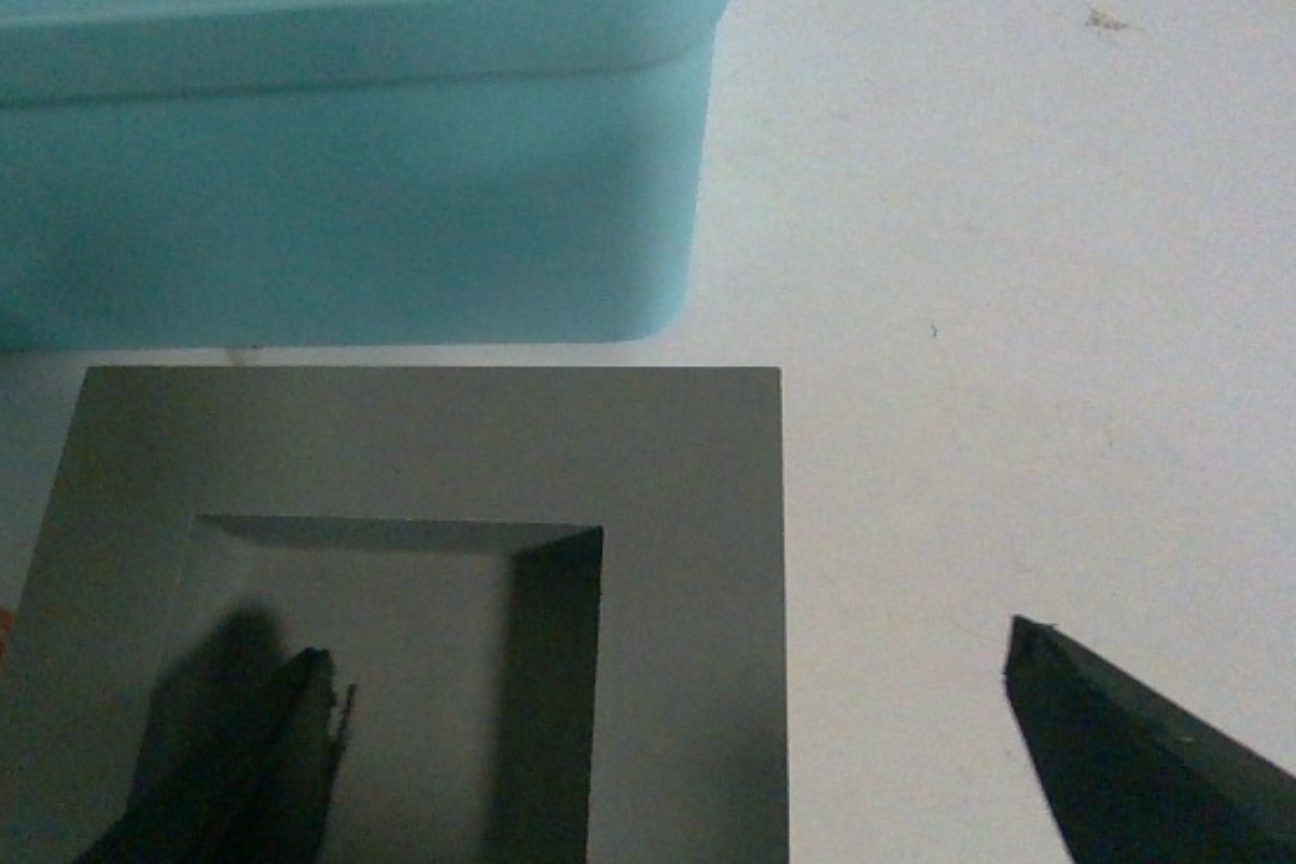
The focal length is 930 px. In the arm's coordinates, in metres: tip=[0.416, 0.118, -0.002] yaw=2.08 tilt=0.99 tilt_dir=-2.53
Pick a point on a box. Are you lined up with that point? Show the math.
Box: pixel (199, 110)
Going straight down, the gripper lands at: (630, 658)
Gap right in the image ≈ -0.058 m
Gap up in the image ≈ 0.076 m
Image right, in the arm's axes = (cos(yaw), sin(yaw)) = (cos(2.08), sin(2.08)) = (-0.487, 0.873)
Image up, in the arm's axes = (-sin(yaw), cos(yaw)) = (-0.873, -0.487)
Move = gap right · image right + gap up · image up = -0.058 · (-0.487, 0.873) + 0.076 · (-0.873, -0.487) = (-0.038, -0.088) m
New position = tip + move = (0.416, 0.118) + (-0.038, -0.088) = (0.378, 0.030) m
Length of the move = √((-0.038)² + (-0.088)²) = 0.096 m
Lined up (within 0.02 m)? 0.096 ≥ 0.02, so no
